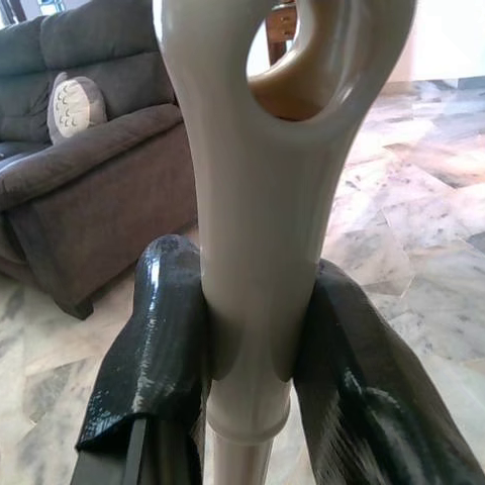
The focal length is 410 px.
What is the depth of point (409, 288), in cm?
117.1
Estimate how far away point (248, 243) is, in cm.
6.3
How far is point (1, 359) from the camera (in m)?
1.26
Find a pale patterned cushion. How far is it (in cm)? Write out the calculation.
Position in the image: (79, 102)
Opposite edges: (47, 113), (100, 90)
Apparent size = √((100 - 47)² + (113 - 90)²) = 58 px
True size ≈ 21.4 cm
Depth = focal length × true size / apparent size = 410 × 21.4 / 58 = 151.3 cm
